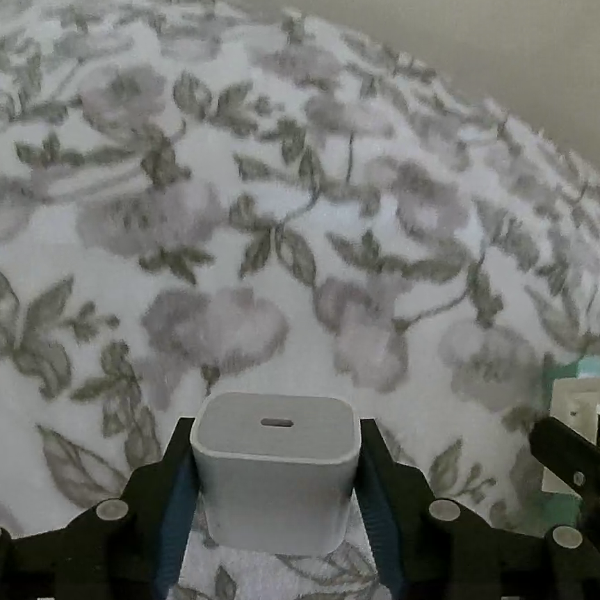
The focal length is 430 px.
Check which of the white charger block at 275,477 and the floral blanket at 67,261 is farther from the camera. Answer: The floral blanket.
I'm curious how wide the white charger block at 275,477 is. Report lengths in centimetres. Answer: 3.9 centimetres.
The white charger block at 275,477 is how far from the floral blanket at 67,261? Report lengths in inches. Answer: 6.3 inches.
